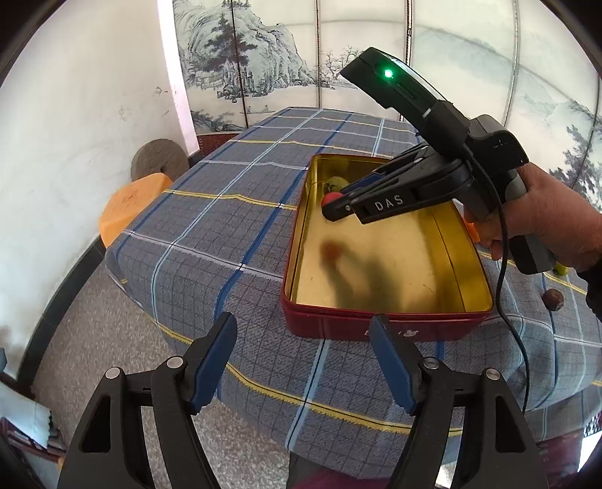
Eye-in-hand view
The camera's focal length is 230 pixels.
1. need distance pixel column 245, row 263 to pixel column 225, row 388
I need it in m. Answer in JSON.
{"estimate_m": 0.139}
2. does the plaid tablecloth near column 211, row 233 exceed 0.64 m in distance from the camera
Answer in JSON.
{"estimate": false}
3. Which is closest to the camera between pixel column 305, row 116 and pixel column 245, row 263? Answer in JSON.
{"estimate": "pixel column 245, row 263"}
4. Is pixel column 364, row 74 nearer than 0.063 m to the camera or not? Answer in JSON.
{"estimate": false}
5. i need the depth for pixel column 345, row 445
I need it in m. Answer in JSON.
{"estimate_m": 0.140}
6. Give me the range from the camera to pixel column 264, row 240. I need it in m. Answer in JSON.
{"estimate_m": 0.261}
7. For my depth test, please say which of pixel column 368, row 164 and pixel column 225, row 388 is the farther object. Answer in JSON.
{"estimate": "pixel column 368, row 164"}
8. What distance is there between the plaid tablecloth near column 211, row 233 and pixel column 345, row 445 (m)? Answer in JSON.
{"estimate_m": 0.272}
